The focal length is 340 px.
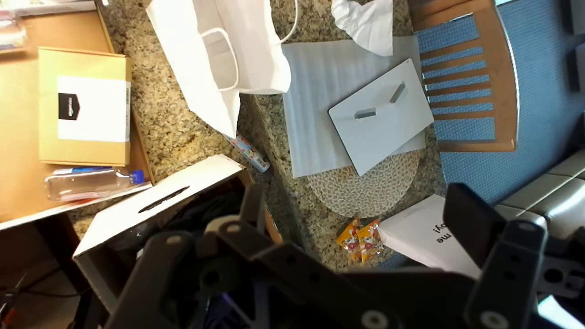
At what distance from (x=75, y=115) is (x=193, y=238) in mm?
720

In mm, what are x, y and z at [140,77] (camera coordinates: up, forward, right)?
(202, 774, -357)

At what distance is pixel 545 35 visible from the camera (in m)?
2.626

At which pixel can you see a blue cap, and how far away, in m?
(138, 177), 0.751 m

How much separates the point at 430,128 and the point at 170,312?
1023 mm

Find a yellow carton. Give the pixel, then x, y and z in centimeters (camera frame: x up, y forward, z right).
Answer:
(84, 68), at (19.9, 68.9, -43.2)

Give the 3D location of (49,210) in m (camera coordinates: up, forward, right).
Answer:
(-0.095, 0.701, -0.513)

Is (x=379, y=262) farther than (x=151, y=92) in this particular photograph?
Yes

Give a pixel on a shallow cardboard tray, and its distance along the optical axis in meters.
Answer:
[23, 118], 0.686 meters

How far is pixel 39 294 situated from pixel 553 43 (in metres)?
3.722

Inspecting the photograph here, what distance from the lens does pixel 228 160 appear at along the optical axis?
2.379 feet

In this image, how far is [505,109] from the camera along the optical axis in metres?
1.016

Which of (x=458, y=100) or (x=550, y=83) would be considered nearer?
(x=458, y=100)

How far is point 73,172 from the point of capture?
69.3cm

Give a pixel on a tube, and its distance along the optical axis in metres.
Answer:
(249, 153), 0.869 metres

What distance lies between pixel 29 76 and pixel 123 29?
0.211 metres

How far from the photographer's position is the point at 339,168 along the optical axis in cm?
87.2

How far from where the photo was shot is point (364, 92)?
86.4 cm

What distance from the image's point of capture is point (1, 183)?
682 millimetres

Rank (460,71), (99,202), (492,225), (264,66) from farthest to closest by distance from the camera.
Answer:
(460,71), (99,202), (264,66), (492,225)

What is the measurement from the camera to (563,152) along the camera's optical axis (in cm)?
288.0

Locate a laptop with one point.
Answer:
[382,116]
